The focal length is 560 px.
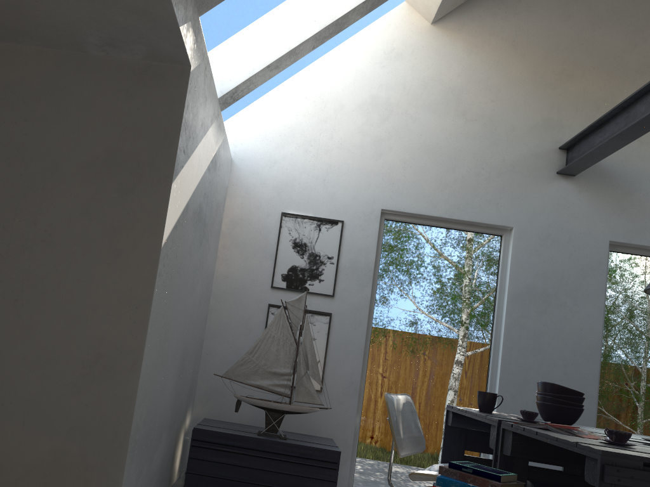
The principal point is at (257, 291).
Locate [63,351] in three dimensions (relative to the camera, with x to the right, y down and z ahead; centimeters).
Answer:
(-81, 26, 233)

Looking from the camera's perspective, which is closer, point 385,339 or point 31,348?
point 31,348

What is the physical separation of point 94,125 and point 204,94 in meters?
0.66

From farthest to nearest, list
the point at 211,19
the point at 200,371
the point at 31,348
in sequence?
1. the point at 211,19
2. the point at 200,371
3. the point at 31,348

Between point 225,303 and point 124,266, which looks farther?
point 225,303

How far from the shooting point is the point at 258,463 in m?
3.38

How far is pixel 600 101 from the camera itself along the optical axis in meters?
4.20

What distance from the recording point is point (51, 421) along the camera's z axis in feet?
7.55

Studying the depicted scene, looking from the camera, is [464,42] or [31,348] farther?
[464,42]

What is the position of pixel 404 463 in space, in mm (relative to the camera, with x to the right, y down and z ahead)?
(1068, 1258, 4048)

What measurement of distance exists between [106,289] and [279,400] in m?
2.03

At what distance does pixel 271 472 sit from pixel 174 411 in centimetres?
70

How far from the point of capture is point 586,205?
13.5 ft

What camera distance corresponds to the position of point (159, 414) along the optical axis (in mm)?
2812

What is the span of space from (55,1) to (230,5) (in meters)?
10.4

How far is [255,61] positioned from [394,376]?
2391mm

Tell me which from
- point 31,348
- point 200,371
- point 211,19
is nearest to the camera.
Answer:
point 31,348

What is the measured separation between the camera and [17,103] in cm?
246

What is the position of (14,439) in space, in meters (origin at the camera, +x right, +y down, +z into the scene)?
(-1.01, 0.62, 2.30)

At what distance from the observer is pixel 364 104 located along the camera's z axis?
4.27 m

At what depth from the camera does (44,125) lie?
8.03ft

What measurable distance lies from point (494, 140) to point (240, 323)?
7.80 ft

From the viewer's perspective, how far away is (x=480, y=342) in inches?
162
